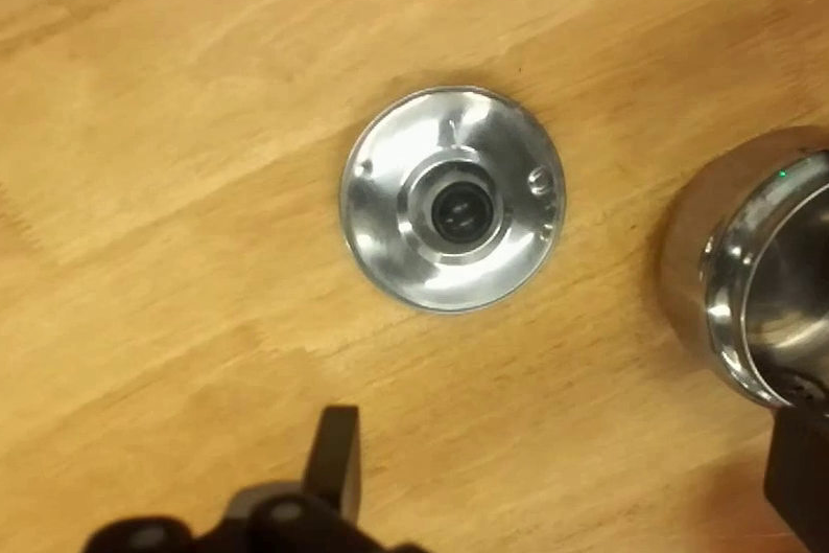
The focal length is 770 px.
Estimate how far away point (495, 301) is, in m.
0.339
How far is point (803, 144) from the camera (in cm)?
28.5
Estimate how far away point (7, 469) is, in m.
0.360
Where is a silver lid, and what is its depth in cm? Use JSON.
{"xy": [451, 178], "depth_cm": 31.0}
